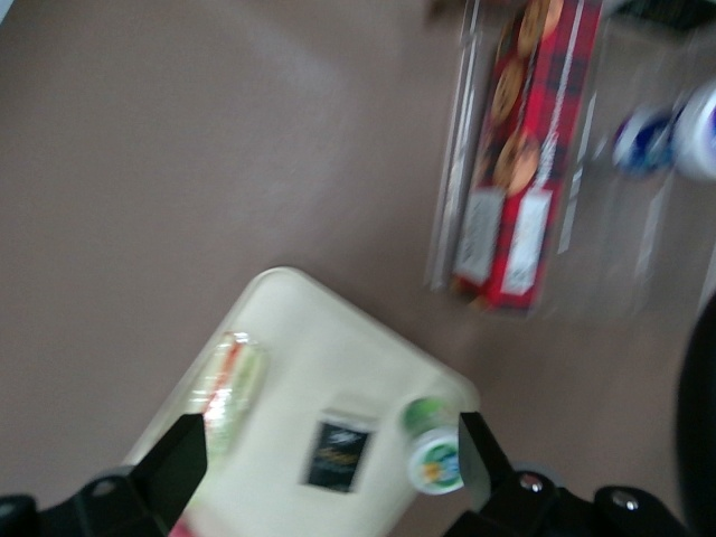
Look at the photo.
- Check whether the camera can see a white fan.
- No
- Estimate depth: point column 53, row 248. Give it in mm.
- ~405 mm
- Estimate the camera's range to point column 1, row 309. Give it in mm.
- ~409 mm
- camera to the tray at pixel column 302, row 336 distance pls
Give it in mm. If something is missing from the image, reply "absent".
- ~436 mm
